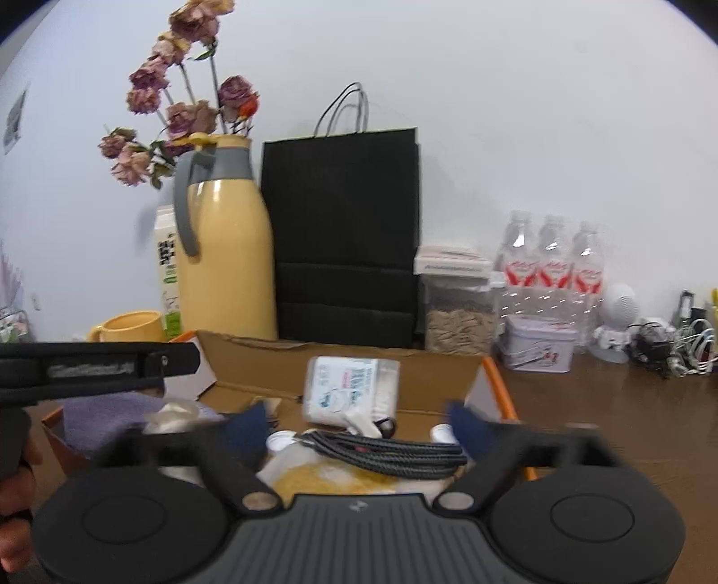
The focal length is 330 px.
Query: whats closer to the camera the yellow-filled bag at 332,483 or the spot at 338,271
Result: The yellow-filled bag at 332,483.
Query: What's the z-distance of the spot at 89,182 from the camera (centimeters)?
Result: Roughly 70.4 centimeters.
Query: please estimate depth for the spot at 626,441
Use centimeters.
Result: Roughly 25.9 centimeters.
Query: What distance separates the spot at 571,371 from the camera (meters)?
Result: Roughly 0.428 meters.
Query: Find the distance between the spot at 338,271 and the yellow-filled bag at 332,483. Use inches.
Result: Roughly 14.7 inches.
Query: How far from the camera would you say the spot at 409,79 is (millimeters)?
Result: Roughly 468 millimeters.
